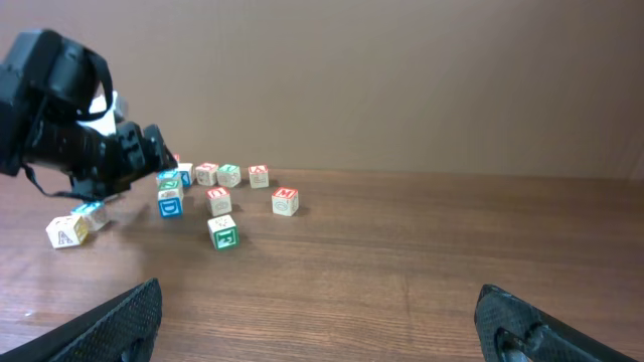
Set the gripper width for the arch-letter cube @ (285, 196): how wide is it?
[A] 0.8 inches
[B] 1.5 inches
B

